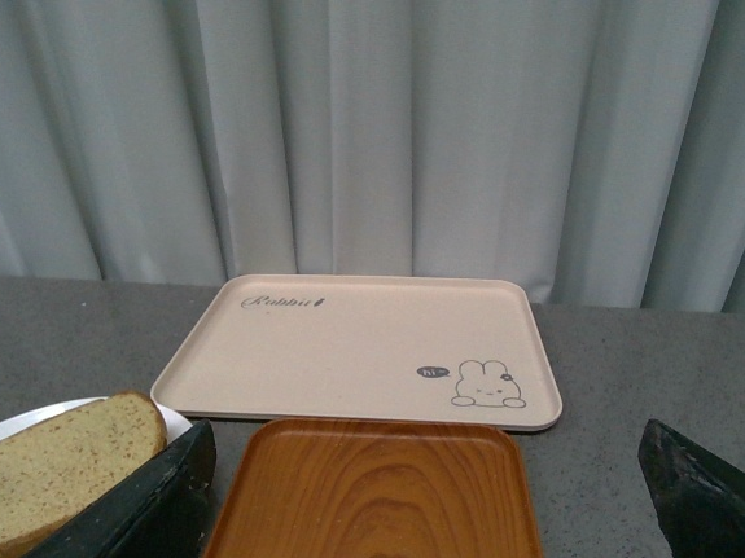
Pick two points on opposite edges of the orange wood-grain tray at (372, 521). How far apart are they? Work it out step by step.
Real size: about 22.3 cm
Edges: (218, 519), (534, 519)
Size in the image = 534 - 218 = 316 px
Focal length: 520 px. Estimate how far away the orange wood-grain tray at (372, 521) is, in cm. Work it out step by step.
Depth = focal length * real size / size in the image = 520 * 22.3 / 316 = 36.7 cm
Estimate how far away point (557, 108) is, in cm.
53.0
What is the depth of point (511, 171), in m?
0.573
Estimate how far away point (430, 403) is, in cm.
47.9
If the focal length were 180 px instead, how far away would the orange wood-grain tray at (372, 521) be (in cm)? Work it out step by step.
Depth = focal length * real size / size in the image = 180 * 22.3 / 316 = 12.7 cm
